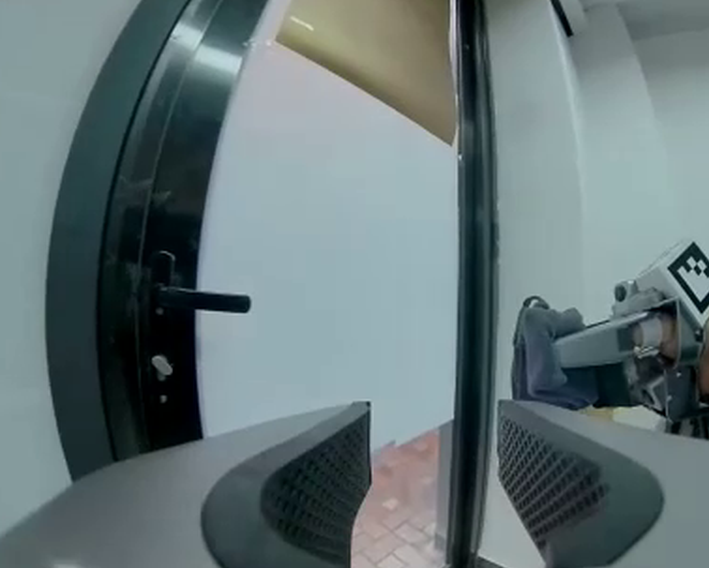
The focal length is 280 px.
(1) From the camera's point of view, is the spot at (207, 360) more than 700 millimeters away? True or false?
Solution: false
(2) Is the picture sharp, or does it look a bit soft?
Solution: It looks a bit soft, without much fine detail.
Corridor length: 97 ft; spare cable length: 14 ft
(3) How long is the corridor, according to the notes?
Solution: 97 ft
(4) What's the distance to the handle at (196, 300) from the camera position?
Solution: 350 millimeters
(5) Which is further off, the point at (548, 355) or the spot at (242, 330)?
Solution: the spot at (242, 330)
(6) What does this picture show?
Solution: It shows a gripper's view of a dark-framed door with a black lever, with some mechanical equipment off to the right.
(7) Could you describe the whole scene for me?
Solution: A gripper with two dark, textured fingertips points toward a dark-framed door with a black lever on its left side. Brick-patterned paving shows near the bottom, between the fingers. Off to the right, in front of pale walls, is some mechanical equipment with a black-and-white square marker on it.
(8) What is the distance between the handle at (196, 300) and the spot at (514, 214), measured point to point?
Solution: 849 millimeters
